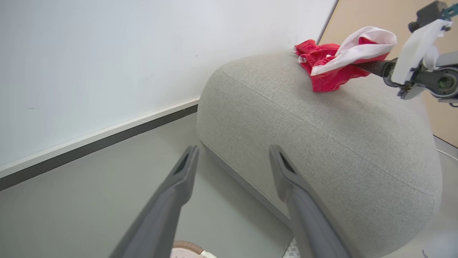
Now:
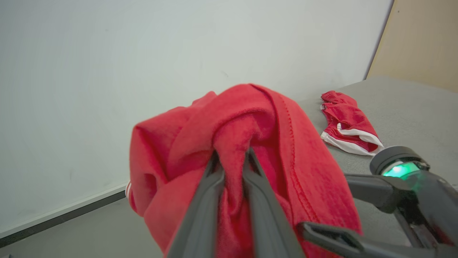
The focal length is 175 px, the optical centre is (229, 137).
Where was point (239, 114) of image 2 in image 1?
moved
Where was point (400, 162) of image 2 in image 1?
moved
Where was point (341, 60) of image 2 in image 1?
[299, 20]
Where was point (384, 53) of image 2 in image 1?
[336, 22]
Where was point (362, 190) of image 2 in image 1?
moved
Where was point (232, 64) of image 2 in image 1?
out of view
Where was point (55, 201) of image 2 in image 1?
out of view
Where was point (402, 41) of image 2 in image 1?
[355, 10]
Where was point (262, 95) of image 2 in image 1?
moved
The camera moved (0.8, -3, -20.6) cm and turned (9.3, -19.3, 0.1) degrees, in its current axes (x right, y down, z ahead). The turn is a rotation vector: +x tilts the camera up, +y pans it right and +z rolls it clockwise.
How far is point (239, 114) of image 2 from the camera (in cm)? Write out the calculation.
Same point in image 1: it moved, so can't triangulate
Depth ≈ 9.4 cm
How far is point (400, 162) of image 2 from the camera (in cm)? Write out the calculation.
Same point in image 1: it moved, so can't triangulate
Depth ≈ 15.0 cm
